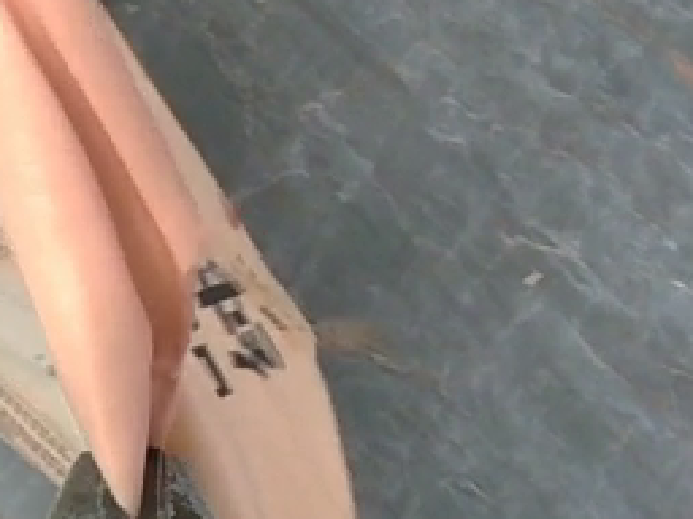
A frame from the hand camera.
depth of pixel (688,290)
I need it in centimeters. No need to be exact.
It's roughly 46 cm from the lens.
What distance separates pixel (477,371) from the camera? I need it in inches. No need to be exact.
17 in or so.
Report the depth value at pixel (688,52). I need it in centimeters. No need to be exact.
It's 48 cm away.
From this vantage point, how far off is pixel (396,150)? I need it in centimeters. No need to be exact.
44 cm from the camera.
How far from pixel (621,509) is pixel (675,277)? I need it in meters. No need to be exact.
Somewhere around 0.09 m.
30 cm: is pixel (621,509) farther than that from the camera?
yep
